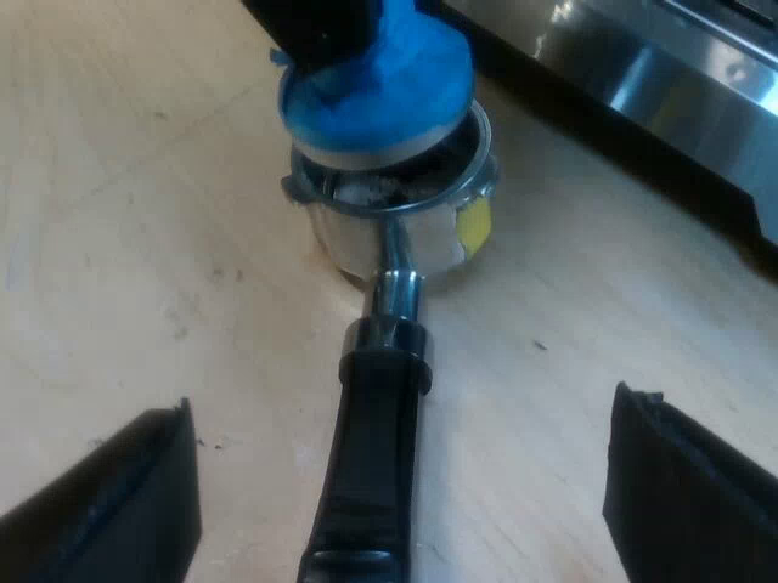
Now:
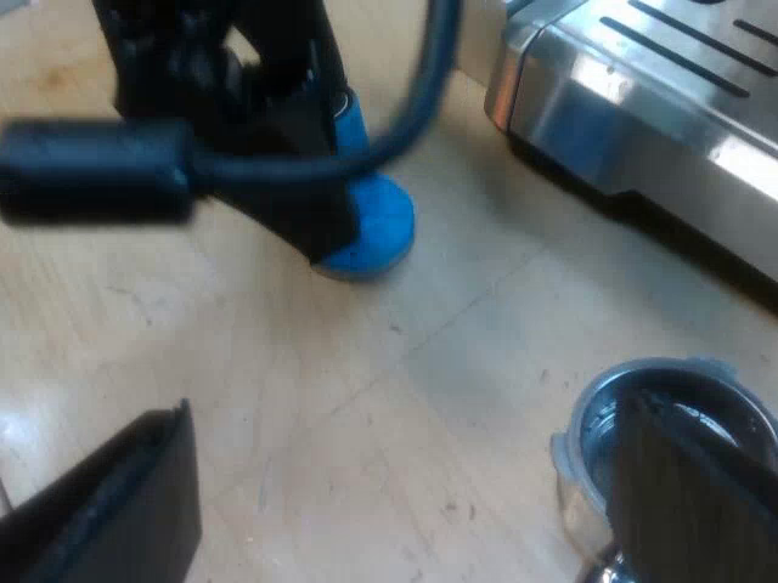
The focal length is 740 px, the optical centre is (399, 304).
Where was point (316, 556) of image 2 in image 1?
[71, 323]
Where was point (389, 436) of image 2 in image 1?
[153, 213]
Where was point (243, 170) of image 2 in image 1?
moved
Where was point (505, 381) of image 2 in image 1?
[275, 163]
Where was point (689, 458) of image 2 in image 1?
on the gripper
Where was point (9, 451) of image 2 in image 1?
out of view
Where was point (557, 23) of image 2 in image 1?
out of view
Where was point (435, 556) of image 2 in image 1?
[200, 315]
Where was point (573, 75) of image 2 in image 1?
out of view
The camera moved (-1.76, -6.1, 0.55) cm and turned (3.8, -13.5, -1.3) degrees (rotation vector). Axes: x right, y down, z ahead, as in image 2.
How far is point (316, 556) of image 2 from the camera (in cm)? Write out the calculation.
In image 1: (71, 323)
Lens distortion: small
Without the rotation = (71, 323) rotated by (-3.8, 13.5, 1.3) degrees = (262, 364)
Parallax in y = 364 - 556 = -192 px
Pixels from centre = 364 - 304 = 60 px
Depth = (focal length * move down - pixels from centre * move ahead) / parallax = (740 * (-6.1) - 60 * 0.55) / (-192) = (-4514 - 33) / (-192) = -4547 / (-192) = 23.7 cm
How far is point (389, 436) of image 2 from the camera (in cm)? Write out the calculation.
In image 1: (153, 213)
Lens distortion: small
Without the rotation = (153, 213) rotated by (-3.8, 13.5, 1.3) degrees = (338, 262)
Parallax in y = 262 - 436 = -174 px
Pixels from centre = 262 - 304 = -42 px
Depth = (focal length * move down - pixels from centre * move ahead) / parallax = (740 * (-6.1) - (-42) * 0.55) / (-174) = (-4514 - (-23.1)) / (-174) = -4490.9 / (-174) = 25.8 cm
